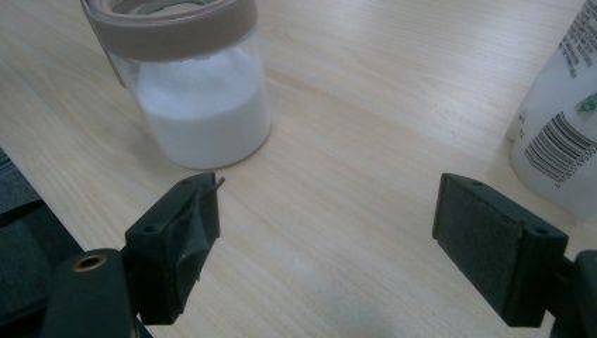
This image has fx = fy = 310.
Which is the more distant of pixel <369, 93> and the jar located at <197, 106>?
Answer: pixel <369, 93>
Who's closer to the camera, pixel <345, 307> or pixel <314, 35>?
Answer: pixel <345, 307>
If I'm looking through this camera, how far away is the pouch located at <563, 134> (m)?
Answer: 0.149
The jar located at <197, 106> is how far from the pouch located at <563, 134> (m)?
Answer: 0.184
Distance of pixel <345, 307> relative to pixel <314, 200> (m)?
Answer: 0.062
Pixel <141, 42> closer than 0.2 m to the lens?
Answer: Yes.
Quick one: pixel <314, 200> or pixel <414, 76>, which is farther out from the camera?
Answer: pixel <414, 76>
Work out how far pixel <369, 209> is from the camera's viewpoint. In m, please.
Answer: 0.174
